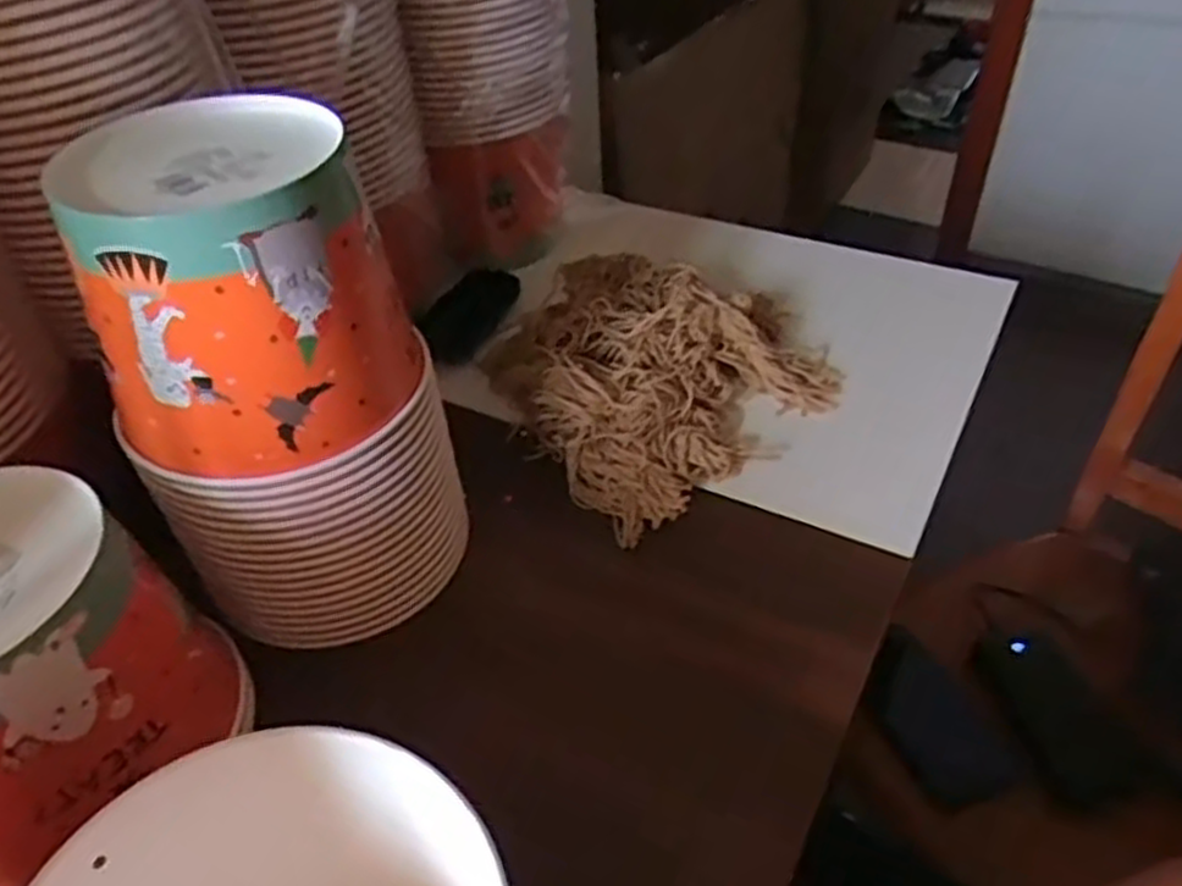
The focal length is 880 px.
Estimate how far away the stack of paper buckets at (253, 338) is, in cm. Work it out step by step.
Edges: (171, 102), (349, 644)
Real size ≈ 30.8 cm
Apparent size = √((349 - 171)² + (644 - 102)²) = 570 px
Distance from the camera = focal length · real size / apparent size = 880 · 30.8 / 570 = 47.6 cm
